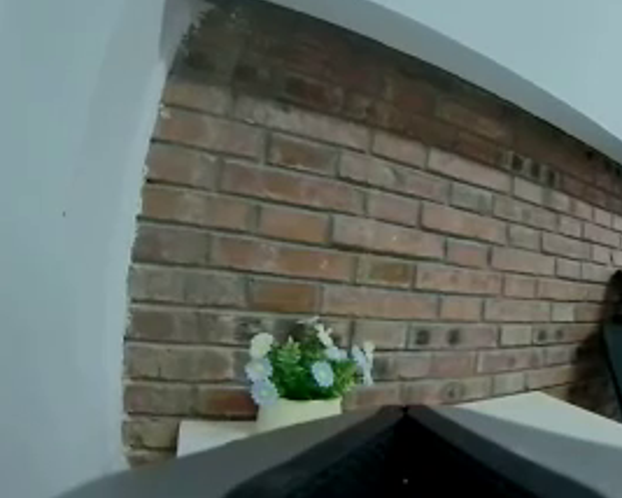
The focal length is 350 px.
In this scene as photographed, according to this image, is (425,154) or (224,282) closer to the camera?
(224,282)

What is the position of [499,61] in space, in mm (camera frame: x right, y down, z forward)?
(316, -330, 500)

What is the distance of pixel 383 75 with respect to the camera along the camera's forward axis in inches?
23.83

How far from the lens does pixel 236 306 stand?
21.72 inches

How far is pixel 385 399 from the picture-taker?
2.039 feet

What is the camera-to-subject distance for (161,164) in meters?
0.518

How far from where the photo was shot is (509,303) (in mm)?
701

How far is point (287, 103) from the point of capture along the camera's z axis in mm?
564

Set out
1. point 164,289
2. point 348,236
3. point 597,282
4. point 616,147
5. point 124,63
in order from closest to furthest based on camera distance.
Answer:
point 124,63 → point 164,289 → point 348,236 → point 616,147 → point 597,282

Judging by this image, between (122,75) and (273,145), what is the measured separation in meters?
0.250

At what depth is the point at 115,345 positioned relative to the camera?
0.491 metres

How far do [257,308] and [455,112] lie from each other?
543 millimetres

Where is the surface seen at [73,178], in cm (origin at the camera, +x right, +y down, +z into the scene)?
(-23.3, -6.5, 32.1)

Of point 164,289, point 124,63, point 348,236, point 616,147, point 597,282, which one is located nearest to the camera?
point 124,63

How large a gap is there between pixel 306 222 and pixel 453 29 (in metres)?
0.399

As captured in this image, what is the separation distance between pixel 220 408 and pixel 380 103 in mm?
592

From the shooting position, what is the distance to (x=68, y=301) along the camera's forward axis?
351 millimetres

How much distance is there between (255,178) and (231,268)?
0.145m

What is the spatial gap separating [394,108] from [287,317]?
1.396 feet

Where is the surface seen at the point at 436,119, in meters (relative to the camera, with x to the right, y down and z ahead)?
(0.245, -0.261, 0.641)

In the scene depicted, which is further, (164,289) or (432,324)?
(432,324)

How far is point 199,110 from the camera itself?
52.9cm

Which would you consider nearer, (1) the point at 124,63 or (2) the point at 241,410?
(1) the point at 124,63
